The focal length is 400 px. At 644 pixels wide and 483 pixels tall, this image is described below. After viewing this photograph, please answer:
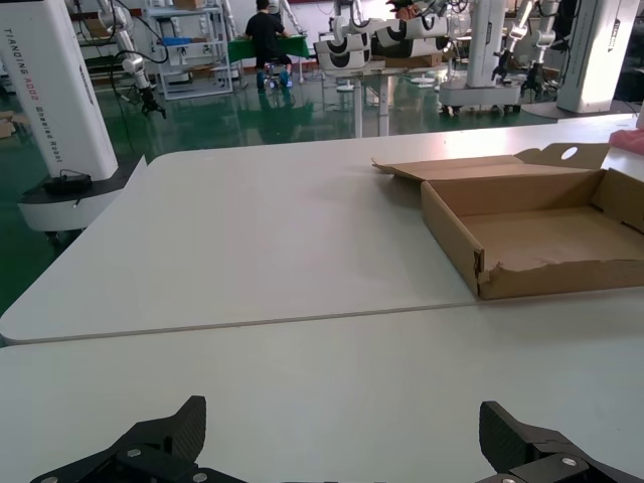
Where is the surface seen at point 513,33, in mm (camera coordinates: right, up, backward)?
(1741, 1844, -3498)

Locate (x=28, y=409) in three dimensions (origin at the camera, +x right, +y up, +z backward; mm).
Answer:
(-224, -130, -301)

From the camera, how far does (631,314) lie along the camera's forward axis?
0.35m

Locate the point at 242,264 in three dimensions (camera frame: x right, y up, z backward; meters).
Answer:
(-0.091, -0.029, -0.464)

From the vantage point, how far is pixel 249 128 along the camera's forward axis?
3.76 meters

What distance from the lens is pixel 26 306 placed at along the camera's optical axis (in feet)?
1.36

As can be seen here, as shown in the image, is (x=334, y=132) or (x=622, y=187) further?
(x=334, y=132)

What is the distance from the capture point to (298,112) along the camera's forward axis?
4.17m

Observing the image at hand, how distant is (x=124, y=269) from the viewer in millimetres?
467

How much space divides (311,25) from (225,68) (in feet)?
4.01

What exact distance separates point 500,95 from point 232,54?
3.01 metres

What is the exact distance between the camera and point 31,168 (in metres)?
3.28

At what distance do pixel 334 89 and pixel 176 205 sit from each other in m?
4.55

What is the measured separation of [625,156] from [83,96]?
6.755 ft

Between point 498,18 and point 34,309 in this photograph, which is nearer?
point 34,309

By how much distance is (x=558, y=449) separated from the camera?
4.47 inches

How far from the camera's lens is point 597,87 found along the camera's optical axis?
2.94 meters

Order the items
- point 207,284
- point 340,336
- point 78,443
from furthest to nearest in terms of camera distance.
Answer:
point 207,284 > point 340,336 > point 78,443

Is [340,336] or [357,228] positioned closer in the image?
[340,336]

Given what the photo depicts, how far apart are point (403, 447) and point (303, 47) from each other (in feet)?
16.65

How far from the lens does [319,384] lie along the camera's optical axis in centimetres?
30.5

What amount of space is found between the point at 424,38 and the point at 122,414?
2266 millimetres

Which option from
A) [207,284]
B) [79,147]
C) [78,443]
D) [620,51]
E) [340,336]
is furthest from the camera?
[620,51]
